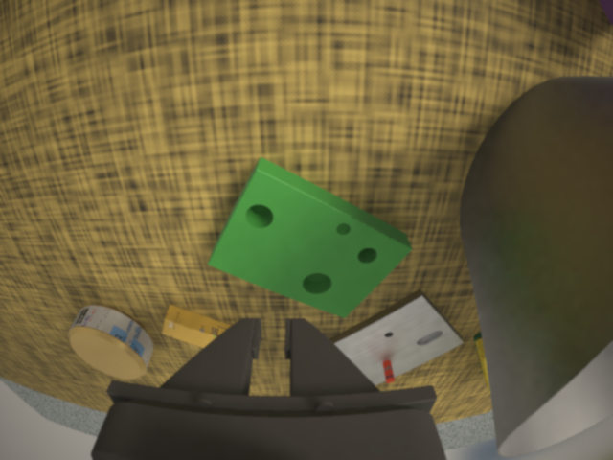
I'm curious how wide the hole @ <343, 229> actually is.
about 0.8 cm
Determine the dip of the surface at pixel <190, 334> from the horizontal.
about 1 deg
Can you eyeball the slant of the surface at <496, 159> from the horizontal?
about 77 deg
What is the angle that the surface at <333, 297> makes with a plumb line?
about 90 deg
